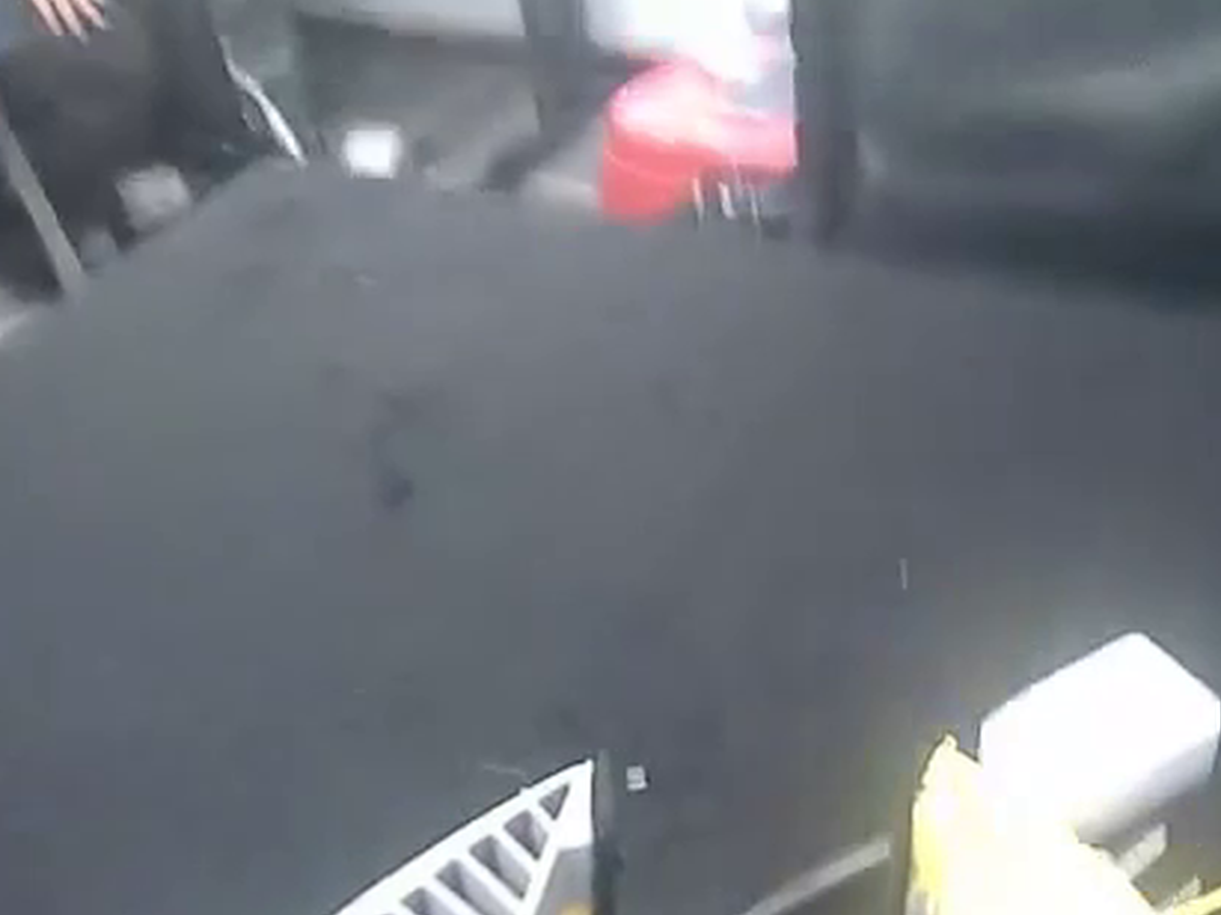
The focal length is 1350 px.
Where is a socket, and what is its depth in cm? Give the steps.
Pixel: (1097, 729)
Endpoints: (1062, 669), (1151, 813)
Span in pixels = √((1151 − 1062)² + (813 − 669)²) = 169 px
Actual span ≈ 3.5 cm
Distance from the camera = focal length × actual span ÷ span in pixels = 1350 × 3.5 ÷ 169 = 28.0 cm
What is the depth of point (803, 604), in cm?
34.4
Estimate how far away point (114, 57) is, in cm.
141.2
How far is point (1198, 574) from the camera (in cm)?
34.4
